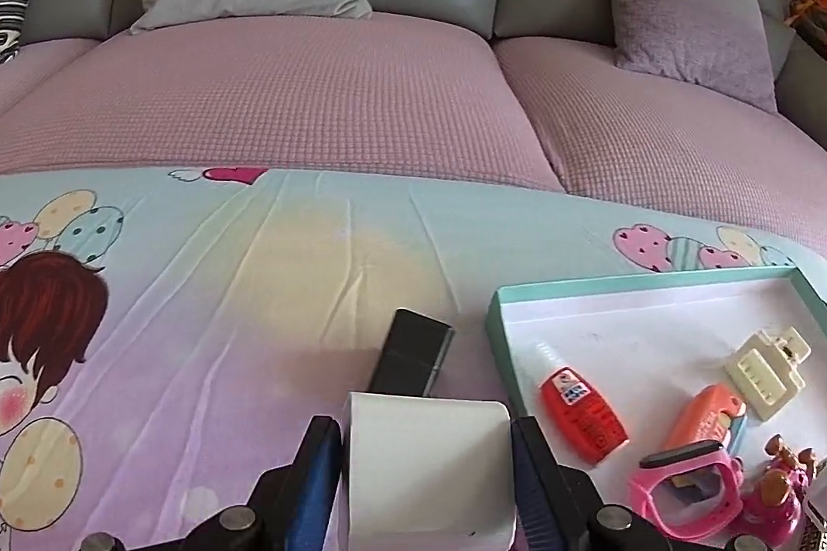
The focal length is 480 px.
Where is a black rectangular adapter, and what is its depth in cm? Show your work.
Location: (412, 352)
Opposite edges: (382, 348), (440, 370)
Size in the image = √((440 − 382)² + (370 − 348)²) = 62 px
Physical size ≈ 2.8 cm
Depth = focal length × physical size / size in the image = 480 × 2.8 / 62 = 21.7 cm
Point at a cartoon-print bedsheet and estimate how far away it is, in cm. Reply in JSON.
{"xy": [174, 333], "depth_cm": 24.4}
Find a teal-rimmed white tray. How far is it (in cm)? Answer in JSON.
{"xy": [646, 290], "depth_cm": 28.7}
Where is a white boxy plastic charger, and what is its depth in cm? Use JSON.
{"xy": [428, 479], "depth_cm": 11.1}
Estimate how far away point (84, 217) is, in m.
0.293
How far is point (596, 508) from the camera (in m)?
0.082
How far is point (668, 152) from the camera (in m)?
0.477
